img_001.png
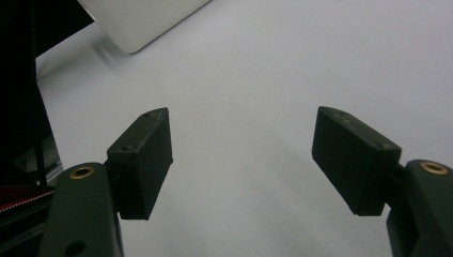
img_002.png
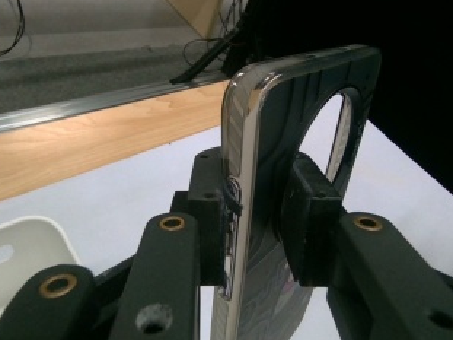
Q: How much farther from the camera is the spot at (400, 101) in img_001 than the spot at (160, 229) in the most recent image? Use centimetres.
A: 12.0
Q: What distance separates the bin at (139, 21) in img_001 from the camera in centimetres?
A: 33.4
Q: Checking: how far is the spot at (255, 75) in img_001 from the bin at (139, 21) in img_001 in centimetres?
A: 20.0
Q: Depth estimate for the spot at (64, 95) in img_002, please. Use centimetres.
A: 132.6
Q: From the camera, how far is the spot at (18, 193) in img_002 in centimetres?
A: 32.9
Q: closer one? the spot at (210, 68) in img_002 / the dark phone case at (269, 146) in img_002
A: dark phone case at (269, 146) in img_002
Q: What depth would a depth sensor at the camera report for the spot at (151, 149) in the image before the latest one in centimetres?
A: 8.2
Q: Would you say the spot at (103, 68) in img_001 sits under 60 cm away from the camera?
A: Yes.
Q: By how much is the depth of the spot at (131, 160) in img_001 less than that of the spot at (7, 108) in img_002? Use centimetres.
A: 112.1
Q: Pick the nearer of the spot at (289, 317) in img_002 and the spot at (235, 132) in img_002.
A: spot at (235, 132) in img_002
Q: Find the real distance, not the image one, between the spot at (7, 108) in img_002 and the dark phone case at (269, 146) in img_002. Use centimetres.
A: 142.4
